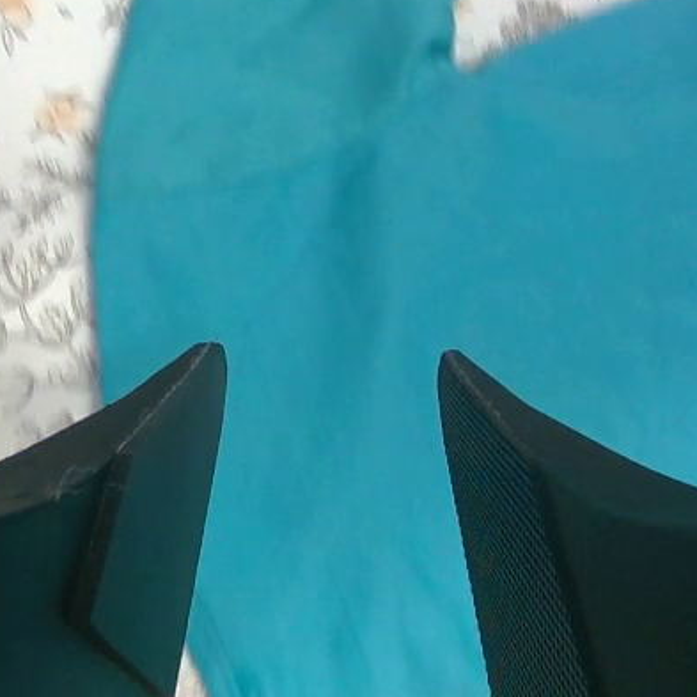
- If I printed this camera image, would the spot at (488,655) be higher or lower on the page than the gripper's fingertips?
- lower
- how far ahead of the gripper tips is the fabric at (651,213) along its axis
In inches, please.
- 7.8 in
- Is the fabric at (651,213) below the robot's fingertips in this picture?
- no
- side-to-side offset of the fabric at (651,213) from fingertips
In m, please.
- right: 0.181 m
